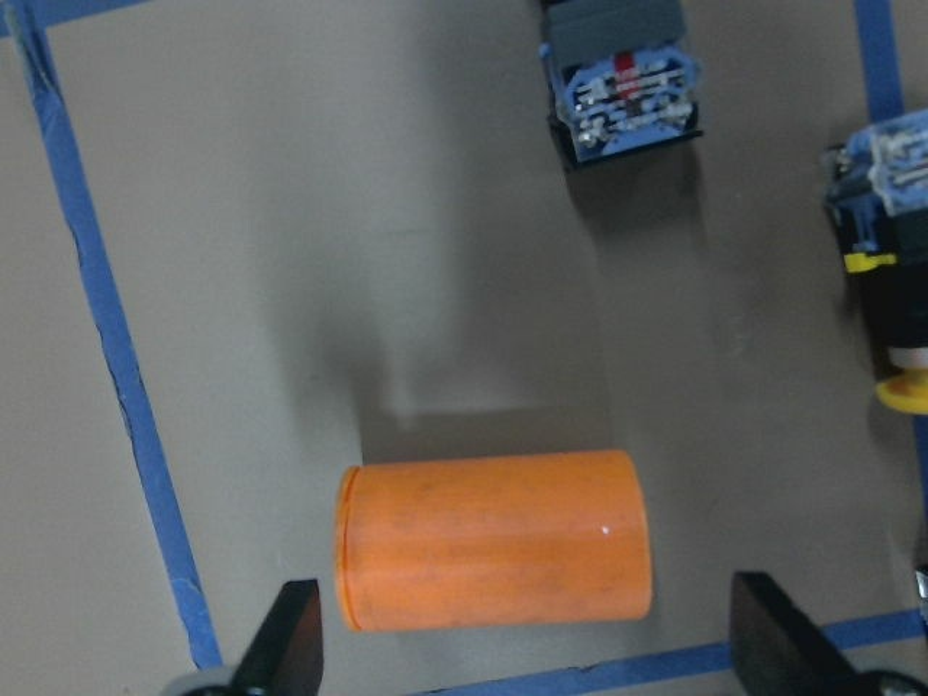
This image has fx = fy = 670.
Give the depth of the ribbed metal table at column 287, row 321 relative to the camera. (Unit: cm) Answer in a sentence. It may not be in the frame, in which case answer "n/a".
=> n/a
